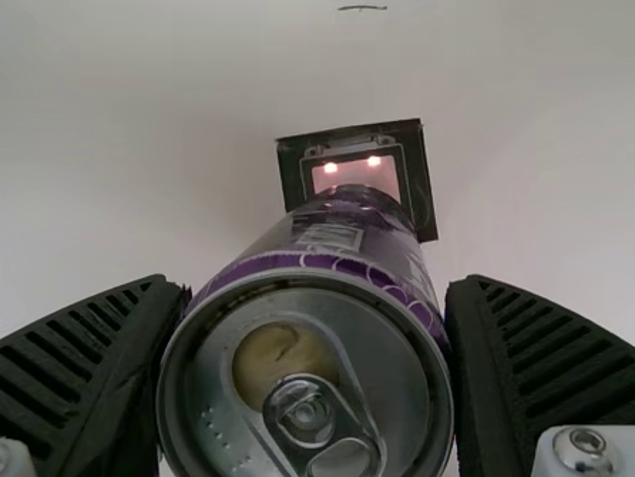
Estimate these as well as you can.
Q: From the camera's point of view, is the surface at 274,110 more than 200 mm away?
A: Yes
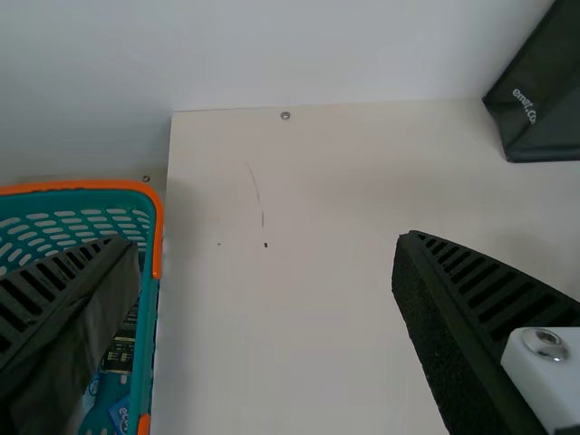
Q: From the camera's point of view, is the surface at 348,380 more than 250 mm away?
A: Yes
